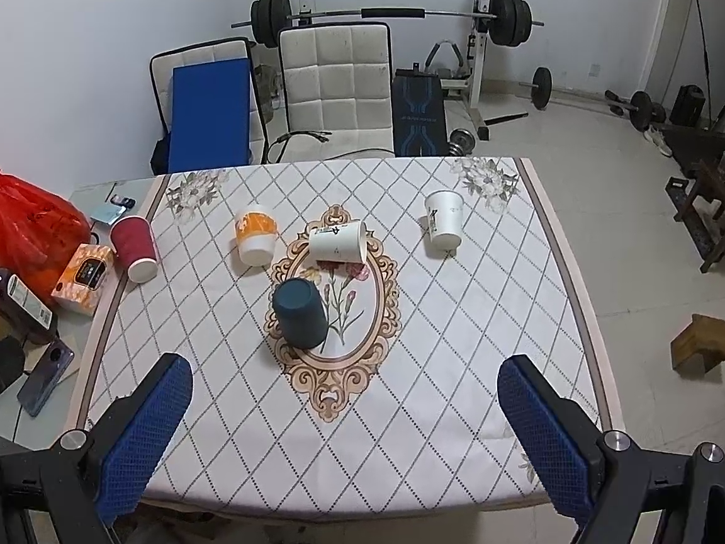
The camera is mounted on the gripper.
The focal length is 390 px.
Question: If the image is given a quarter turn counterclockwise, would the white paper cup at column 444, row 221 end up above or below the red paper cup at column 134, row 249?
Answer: above

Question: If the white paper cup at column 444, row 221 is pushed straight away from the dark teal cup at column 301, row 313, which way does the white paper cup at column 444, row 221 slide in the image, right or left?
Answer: right

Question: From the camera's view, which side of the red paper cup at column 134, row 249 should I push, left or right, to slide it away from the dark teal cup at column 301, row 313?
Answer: right

